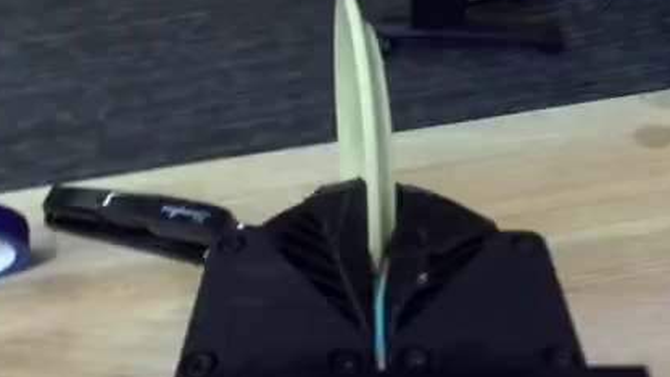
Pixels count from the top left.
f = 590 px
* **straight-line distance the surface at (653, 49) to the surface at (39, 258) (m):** 1.655
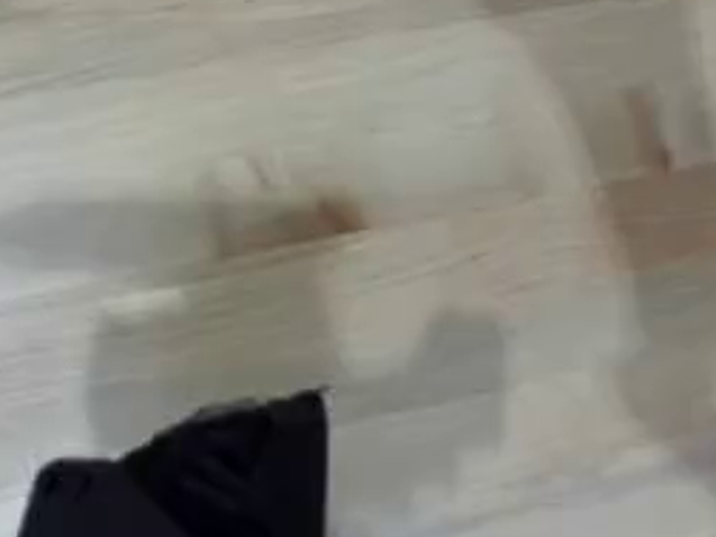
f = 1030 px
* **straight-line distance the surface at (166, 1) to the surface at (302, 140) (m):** 0.091
